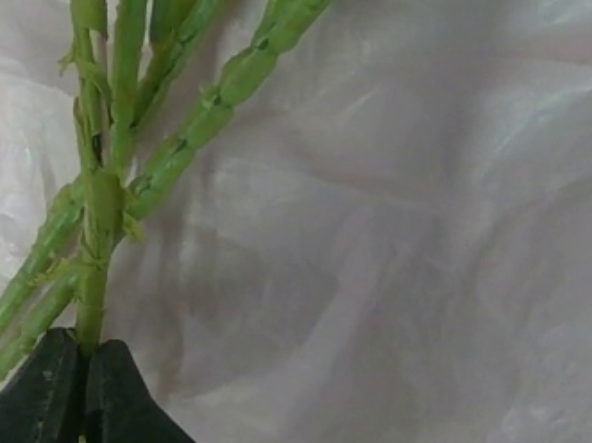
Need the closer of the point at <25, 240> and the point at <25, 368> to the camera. the point at <25, 368>
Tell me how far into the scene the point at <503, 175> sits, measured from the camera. 13.4 cm
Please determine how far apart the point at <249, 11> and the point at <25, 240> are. 6.1 cm
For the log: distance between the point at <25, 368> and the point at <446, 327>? 7.1 cm
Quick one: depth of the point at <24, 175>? 14.4 cm
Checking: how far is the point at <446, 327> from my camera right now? 13.8 cm
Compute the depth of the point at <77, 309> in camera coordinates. 13.4 cm
